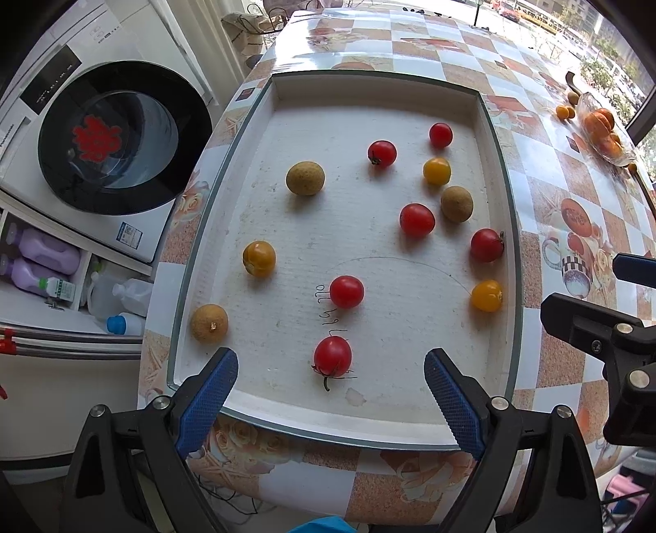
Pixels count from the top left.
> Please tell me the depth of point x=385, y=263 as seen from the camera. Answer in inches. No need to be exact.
~6 in
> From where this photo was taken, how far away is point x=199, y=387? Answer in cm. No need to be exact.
~8 cm
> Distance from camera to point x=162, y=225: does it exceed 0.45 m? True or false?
true
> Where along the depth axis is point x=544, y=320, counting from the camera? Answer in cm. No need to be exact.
~8 cm
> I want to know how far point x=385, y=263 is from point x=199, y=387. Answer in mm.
~130 mm
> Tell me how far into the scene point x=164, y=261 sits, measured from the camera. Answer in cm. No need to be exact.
~19 cm
